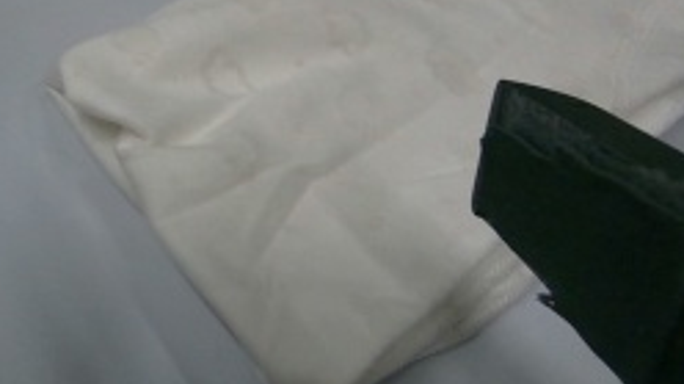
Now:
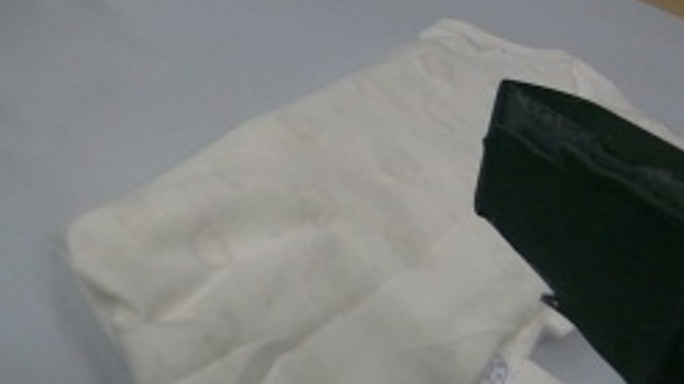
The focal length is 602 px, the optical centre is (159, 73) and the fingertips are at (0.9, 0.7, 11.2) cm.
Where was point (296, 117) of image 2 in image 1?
out of view
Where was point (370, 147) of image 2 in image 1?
out of view
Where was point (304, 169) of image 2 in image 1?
out of view
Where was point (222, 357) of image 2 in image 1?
[247, 180]
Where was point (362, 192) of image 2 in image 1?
[398, 17]
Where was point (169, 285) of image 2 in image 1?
[181, 113]
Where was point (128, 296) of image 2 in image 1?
[134, 122]
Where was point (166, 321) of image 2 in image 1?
[181, 146]
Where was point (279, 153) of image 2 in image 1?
out of view
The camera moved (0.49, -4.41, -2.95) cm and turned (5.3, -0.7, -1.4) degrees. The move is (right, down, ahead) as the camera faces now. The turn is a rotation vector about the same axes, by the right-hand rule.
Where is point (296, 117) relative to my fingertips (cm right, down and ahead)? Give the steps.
Match in image 1: out of view, so can't triangulate
Estimated depth ≈ 25.7 cm
Right of the camera = (x - centre x) × depth / focal length = (296 - 159) × 25.7 / 602 = 5.8 cm
Down from the camera = (y - centre y) × depth / focal length = (117 - 73) × 25.7 / 602 = 1.9 cm
Offset = (right, down, depth) - fingertips = (5.8, 1.9, 25.7) - (0.9, 0.7, 11.2) = (4.9, 1.2, 14.5) cm
Would closing now pinch that exact spot? no
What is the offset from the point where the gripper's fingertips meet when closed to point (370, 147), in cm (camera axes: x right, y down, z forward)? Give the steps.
Match in image 1: out of view, so can't triangulate
Estimated depth ≈ 24.7 cm
Right of the camera = (x - centre x) × depth / focal length = (370 - 159) × 24.7 / 602 = 8.7 cm
Down from the camera = (y - centre y) × depth / focal length = (147 - 73) × 24.7 / 602 = 3.0 cm
Offset = (right, down, depth) - fingertips = (8.7, 3.0, 24.7) - (0.9, 0.7, 11.2) = (7.8, 2.3, 13.5) cm
Would closing now pinch that exact spot? no
